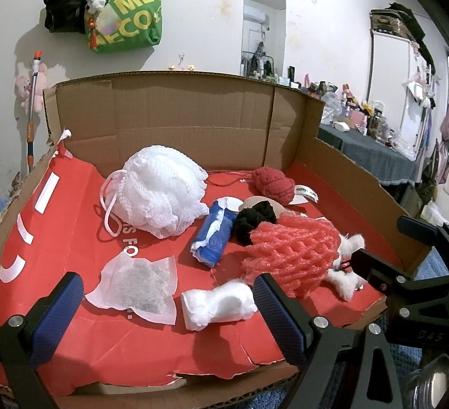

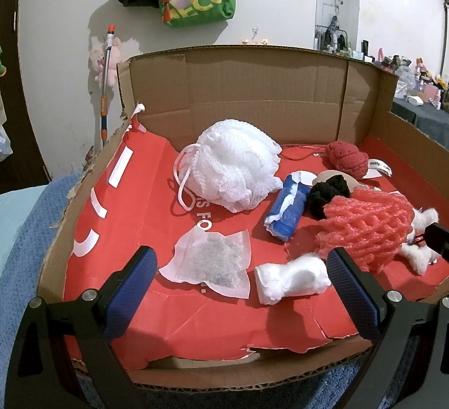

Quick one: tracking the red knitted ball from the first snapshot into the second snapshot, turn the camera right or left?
Right
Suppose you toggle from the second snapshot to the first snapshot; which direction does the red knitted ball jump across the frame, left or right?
Left
